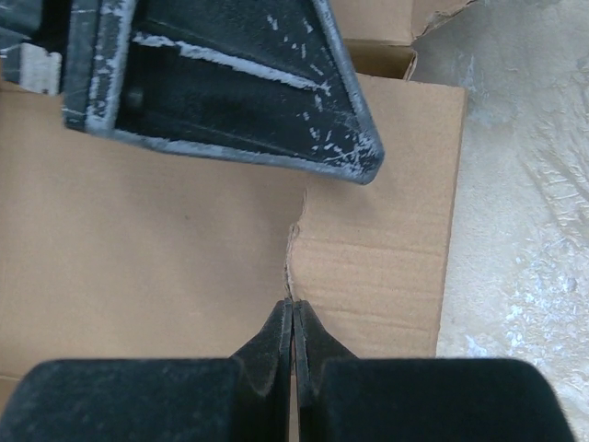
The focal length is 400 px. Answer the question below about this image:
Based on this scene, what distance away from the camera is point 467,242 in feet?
0.700

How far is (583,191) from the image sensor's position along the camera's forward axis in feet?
0.674

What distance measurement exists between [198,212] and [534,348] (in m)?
0.199

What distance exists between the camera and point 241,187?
0.229 metres

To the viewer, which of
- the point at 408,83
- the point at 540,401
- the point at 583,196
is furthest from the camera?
the point at 583,196

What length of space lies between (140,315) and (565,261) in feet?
0.785

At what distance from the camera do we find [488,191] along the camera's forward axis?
21.2 centimetres

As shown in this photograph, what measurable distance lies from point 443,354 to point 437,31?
0.176 metres

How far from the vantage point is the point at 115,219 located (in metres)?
0.240

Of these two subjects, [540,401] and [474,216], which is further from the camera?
[474,216]

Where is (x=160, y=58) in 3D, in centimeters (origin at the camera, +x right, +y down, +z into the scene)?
(-3.2, -3.8, 9.5)

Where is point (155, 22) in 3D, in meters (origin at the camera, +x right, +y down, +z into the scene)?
(-0.032, -0.045, 0.091)

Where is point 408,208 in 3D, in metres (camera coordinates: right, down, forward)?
(0.044, -0.005, 0.154)

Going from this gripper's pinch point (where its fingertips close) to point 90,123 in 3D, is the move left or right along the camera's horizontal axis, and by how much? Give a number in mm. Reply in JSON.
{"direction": "left", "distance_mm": 44}

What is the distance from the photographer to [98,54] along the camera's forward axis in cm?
8.0

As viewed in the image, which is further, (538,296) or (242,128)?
(538,296)

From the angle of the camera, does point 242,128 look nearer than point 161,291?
Yes

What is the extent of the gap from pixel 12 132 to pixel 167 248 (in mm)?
124

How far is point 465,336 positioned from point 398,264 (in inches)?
3.56

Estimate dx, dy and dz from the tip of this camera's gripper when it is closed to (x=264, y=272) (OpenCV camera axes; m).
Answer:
(-0.017, 0.001, 0.079)

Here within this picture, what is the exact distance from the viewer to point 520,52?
0.687ft

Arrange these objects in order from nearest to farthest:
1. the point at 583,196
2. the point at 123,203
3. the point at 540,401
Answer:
1. the point at 540,401
2. the point at 583,196
3. the point at 123,203

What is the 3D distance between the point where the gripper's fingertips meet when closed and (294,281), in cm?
1.0

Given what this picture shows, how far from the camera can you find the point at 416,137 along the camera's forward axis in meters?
0.154

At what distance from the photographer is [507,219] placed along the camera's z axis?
8.29 inches

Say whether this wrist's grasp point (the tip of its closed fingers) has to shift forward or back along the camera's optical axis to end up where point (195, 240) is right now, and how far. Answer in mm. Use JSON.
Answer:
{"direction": "forward", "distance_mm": 85}

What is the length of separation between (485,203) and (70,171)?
0.792ft
